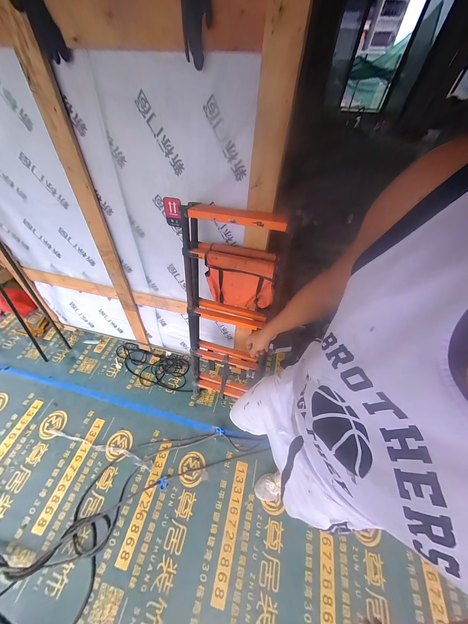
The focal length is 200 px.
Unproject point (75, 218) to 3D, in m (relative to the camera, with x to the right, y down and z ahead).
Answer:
(-0.752, -0.445, 0.971)

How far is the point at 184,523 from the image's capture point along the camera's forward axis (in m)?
1.07

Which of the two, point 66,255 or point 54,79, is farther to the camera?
point 66,255

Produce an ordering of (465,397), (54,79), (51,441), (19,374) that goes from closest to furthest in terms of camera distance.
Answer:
(465,397) → (54,79) → (51,441) → (19,374)

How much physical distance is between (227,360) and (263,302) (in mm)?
416

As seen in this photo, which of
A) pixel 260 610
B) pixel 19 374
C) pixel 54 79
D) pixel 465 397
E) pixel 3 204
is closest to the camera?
pixel 465 397

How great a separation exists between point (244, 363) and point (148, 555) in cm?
103.2

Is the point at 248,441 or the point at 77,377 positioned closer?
the point at 248,441

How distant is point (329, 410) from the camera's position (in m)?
0.30

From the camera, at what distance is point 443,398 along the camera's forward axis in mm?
160

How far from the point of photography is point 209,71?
1.647 ft

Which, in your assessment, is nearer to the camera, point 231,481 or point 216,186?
point 216,186

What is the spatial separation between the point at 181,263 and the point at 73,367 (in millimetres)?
1231

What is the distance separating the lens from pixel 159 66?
550mm

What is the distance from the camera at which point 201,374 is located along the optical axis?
134.0cm

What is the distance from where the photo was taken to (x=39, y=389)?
4.640 feet

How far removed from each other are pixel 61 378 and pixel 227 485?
1.34m

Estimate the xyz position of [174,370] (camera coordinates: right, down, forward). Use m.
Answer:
(-0.447, 0.442, 1.532)

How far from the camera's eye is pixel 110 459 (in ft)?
3.97

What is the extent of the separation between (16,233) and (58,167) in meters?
0.59

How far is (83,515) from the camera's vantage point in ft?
3.49

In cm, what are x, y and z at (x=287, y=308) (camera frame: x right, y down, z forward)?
(15.1, -1.0, 57.7)

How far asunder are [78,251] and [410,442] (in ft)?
4.73
